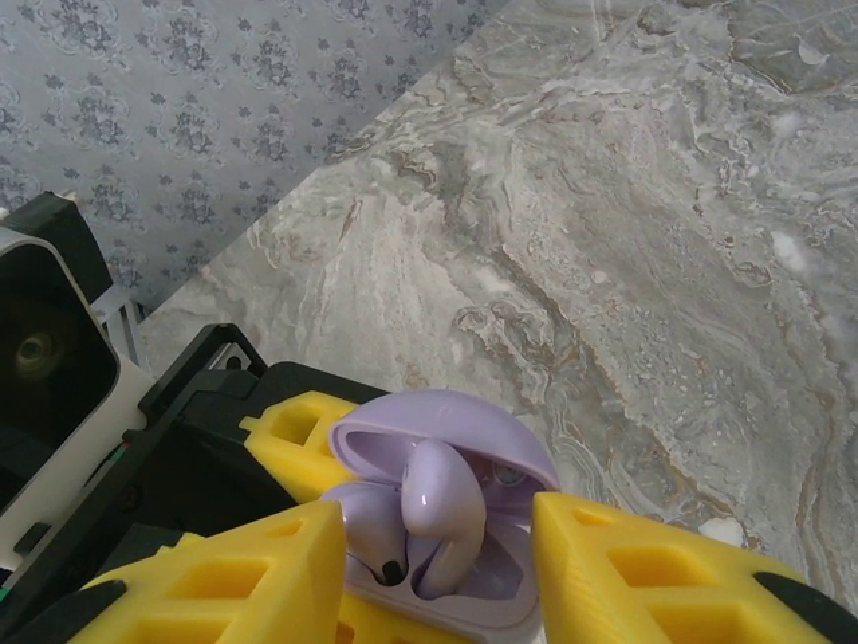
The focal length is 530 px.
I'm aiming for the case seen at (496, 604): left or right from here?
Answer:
right
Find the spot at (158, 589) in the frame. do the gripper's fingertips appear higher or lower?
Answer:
higher
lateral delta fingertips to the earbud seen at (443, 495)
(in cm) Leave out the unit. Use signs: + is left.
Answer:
-0.1
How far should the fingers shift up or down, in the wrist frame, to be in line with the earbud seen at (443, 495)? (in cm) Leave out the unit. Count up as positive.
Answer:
0.7
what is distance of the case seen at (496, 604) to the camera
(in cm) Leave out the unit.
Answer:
9.9
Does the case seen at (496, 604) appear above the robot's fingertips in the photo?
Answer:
no
